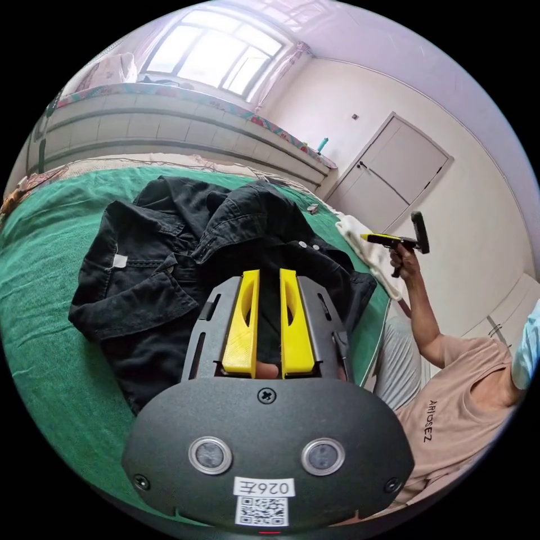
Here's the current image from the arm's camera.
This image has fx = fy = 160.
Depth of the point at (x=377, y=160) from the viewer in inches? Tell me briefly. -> Depth: 64.1 in.
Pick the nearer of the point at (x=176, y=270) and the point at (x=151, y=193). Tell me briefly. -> Closer: the point at (x=176, y=270)
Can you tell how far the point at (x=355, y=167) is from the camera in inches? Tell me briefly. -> Somewhere near 74.1 in.
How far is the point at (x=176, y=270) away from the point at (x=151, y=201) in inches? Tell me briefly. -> Roughly 7.4 in in a straight line.
